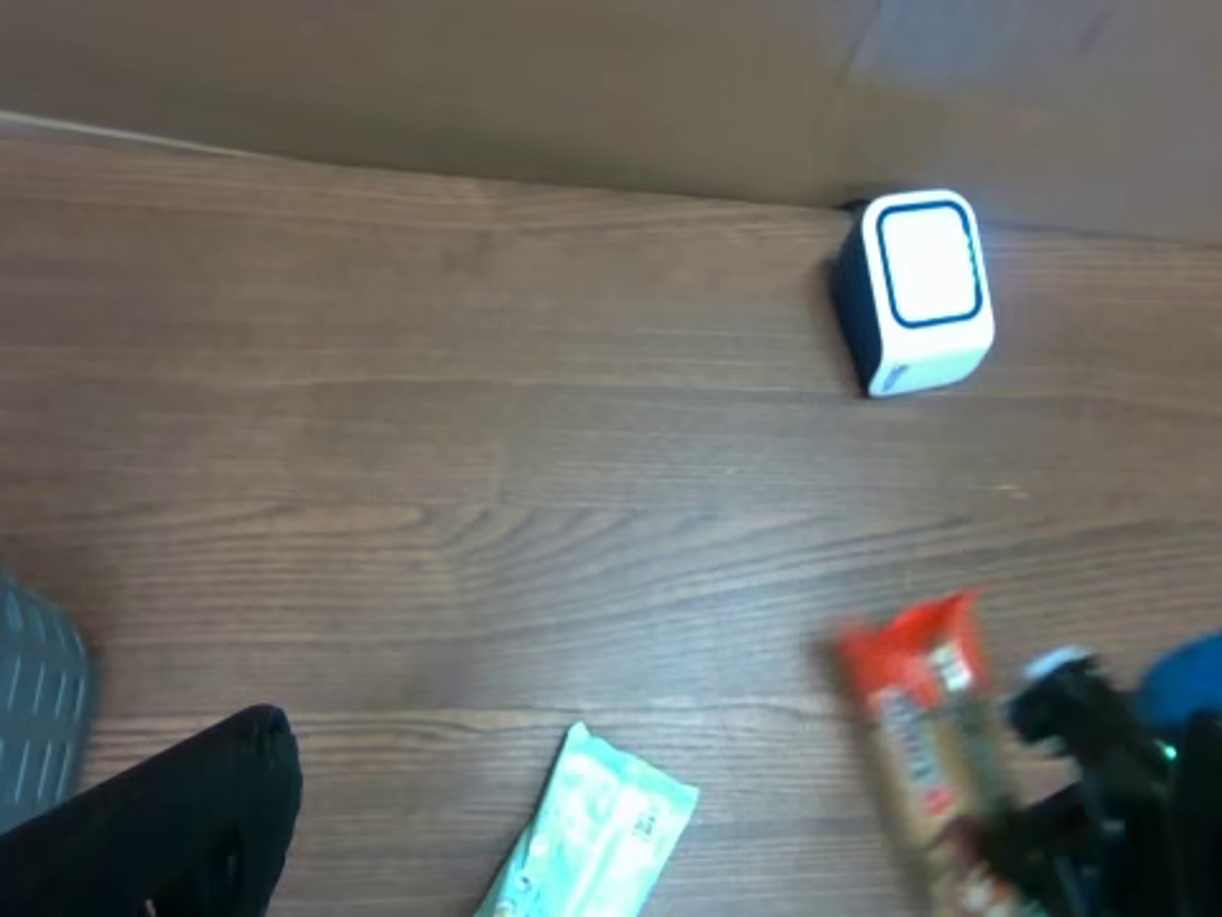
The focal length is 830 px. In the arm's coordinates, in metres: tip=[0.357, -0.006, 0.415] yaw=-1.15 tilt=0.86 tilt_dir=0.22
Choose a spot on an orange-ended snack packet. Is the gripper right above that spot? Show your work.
Orange-ended snack packet: pixel (935, 724)
Where the gripper would land: (559, 779)
Offset right in the image ≈ 0.207 m
Offset up in the image ≈ 0.031 m
Image right, in the arm's axes = (cos(yaw), sin(yaw)) = (cos(-1.15), sin(-1.15)) = (0.408, -0.913)
Image up, in the arm's axes = (-sin(yaw), cos(yaw)) = (0.913, 0.408)
Move = offset right · image right + offset up · image up = 0.207 · (0.408, -0.913) + 0.031 · (0.913, 0.408) = (0.113, -0.176) m
Target = tip + move = (0.357, -0.006) + (0.113, -0.176) = (0.470, -0.182) m
Length of the move = √(0.113² + (-0.176)²) = 0.209 m
Lined up (within 0.02 m)? 0.209 ≥ 0.02, so no
